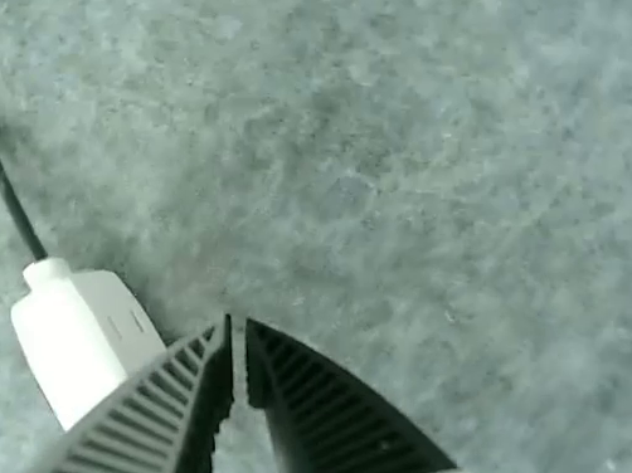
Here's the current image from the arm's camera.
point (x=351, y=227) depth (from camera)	15 centimeters
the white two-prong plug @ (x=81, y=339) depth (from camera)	14 centimeters
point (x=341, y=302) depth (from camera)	15 centimeters
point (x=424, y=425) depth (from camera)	15 centimeters
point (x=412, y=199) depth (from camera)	15 centimeters
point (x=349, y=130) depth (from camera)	15 centimeters
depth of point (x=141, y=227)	16 centimeters
